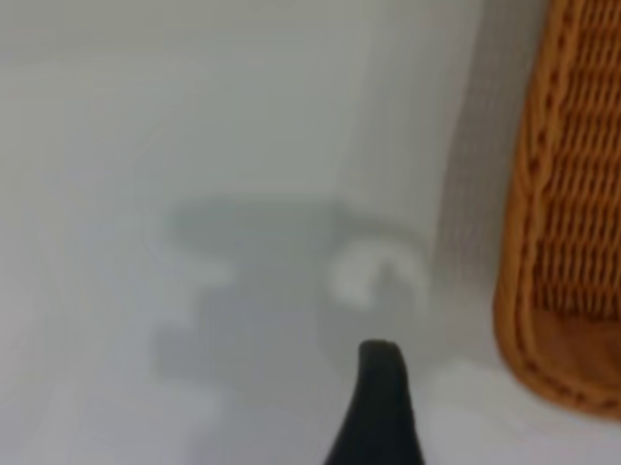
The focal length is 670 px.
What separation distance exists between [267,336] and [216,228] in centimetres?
6.8

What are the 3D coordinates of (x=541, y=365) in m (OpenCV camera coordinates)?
(0.100, 0.057, 0.293)

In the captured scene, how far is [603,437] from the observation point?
0.382 meters

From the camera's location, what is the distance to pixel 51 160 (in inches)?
15.24

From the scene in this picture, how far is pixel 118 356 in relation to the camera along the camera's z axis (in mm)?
380

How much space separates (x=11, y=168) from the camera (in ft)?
1.267

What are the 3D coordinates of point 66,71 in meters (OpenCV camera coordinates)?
(-0.139, -0.093, 0.391)

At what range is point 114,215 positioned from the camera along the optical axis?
15.17 inches

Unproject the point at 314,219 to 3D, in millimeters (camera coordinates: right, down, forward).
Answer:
(2, -8, 388)

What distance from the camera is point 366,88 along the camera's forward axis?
39.5cm

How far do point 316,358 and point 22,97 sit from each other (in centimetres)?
22.4

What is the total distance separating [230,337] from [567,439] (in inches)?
7.75

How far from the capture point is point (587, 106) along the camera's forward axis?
1.194ft

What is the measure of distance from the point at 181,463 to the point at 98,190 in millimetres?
160

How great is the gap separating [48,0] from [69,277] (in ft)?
0.527

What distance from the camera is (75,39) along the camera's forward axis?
39.3cm

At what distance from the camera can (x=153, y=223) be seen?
38.6cm

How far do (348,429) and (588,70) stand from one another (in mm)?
326
